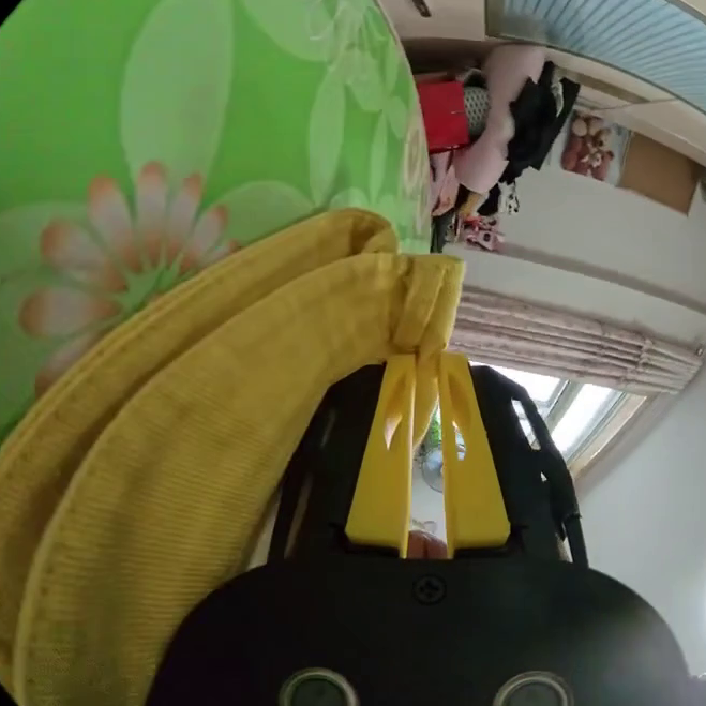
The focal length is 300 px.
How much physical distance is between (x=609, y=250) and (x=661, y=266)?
47.2cm

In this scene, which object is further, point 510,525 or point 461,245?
point 461,245

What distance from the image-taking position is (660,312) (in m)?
1.418

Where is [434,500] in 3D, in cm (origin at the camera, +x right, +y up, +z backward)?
(94.4, -182.8, -334.0)

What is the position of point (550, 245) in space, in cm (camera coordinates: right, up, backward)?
(126.4, 72.8, -161.9)

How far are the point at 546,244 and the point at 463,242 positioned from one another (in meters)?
0.577

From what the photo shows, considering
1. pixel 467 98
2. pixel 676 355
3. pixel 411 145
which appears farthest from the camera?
pixel 676 355

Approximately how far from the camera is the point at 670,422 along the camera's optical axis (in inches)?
63.61

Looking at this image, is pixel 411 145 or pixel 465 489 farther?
pixel 411 145

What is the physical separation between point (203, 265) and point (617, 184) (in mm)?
2237

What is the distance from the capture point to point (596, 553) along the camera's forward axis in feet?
6.769

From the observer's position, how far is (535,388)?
2698 mm

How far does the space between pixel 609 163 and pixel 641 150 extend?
251mm

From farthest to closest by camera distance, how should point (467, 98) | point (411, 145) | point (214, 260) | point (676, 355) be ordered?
point (676, 355)
point (467, 98)
point (411, 145)
point (214, 260)

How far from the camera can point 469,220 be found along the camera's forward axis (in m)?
1.699

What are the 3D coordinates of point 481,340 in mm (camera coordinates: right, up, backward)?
(872, 91, -1925)

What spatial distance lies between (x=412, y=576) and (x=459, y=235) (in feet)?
6.513

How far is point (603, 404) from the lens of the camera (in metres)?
2.410

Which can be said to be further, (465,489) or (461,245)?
(461,245)

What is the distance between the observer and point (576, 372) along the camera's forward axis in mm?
1855

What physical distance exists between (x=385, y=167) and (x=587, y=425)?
371.0cm

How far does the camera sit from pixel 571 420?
2.689 meters

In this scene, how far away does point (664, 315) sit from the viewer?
1413mm
